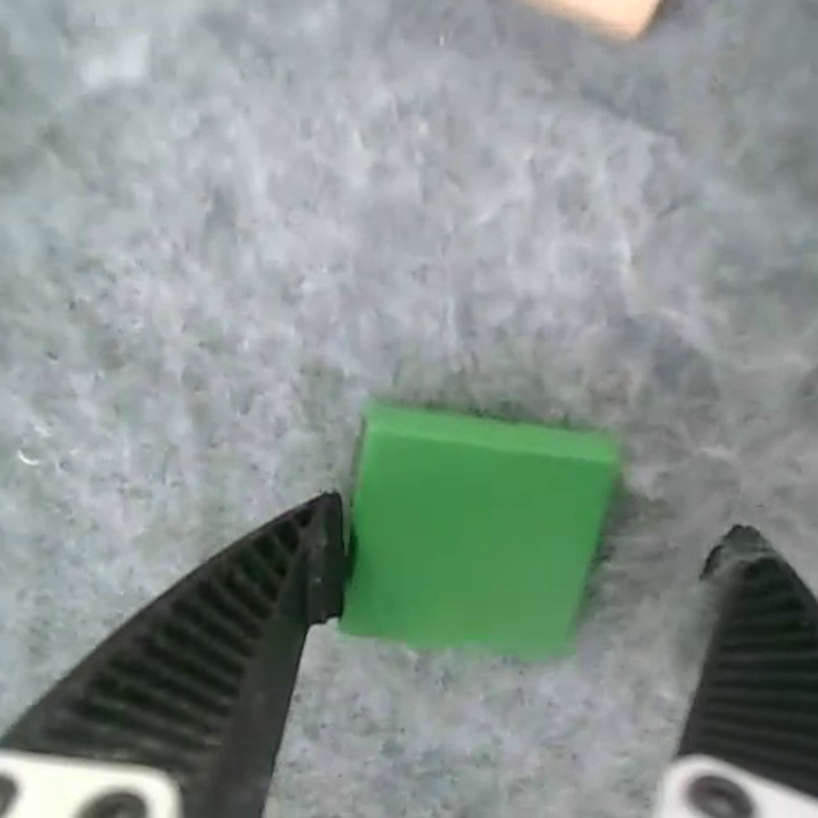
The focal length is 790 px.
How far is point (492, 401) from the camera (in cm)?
11.6
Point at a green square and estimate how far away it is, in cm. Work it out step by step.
Position in the image: (476, 525)
Opposite edges: (350, 518), (596, 552)
Size in pixels = √((596 - 350)² + (552 - 518)²) = 248 px
True size ≈ 3.6 cm
Depth = focal length · true size / size in pixels = 790 · 3.6 / 248 = 11.5 cm
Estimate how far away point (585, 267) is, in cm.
11.0
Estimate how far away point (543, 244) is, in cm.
10.9
